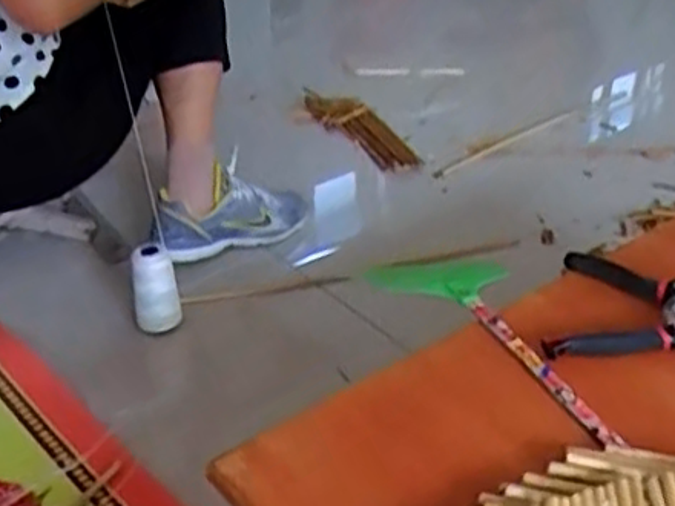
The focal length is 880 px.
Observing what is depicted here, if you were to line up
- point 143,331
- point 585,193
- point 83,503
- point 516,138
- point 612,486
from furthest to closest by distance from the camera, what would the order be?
1. point 516,138
2. point 585,193
3. point 143,331
4. point 83,503
5. point 612,486

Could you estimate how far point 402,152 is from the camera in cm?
150.7

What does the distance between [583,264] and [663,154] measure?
0.79 meters

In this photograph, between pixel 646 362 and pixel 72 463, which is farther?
pixel 72 463

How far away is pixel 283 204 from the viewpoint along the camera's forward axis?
4.230ft

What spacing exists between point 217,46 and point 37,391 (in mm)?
550

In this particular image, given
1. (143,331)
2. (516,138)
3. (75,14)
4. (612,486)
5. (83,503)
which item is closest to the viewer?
(612,486)

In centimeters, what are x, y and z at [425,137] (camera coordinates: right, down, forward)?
(15.7, -20.5, 155.5)

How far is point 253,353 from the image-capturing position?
1.11m

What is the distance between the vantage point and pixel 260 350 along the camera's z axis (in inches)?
43.92

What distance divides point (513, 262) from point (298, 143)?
456 mm

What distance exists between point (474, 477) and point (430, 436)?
43mm

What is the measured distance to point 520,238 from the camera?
4.170 feet

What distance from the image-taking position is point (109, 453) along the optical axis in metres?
0.91

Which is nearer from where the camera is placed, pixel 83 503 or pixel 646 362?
pixel 646 362

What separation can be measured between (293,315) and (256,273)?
5.11 inches

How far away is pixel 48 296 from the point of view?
1.16 metres

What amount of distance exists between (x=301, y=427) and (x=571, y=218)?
800 mm

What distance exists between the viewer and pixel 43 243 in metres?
1.18

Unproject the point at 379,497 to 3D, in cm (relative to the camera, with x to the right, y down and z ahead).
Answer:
(2.8, 16.4, 58.9)

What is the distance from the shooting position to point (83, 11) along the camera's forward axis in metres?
0.94

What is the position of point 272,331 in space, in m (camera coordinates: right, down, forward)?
(-0.083, 0.100, 1.122)
